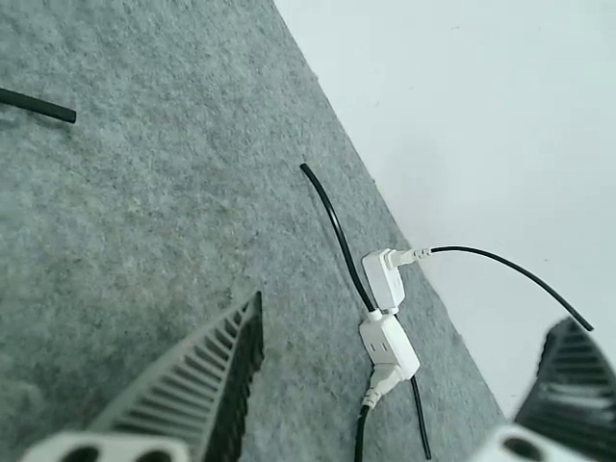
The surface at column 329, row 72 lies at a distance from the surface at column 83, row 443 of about 0.40 meters.
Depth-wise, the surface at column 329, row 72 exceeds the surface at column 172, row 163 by 0.23 meters.
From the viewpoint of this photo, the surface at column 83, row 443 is 0.07 meters away.
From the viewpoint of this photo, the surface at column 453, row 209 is 0.45 meters away.
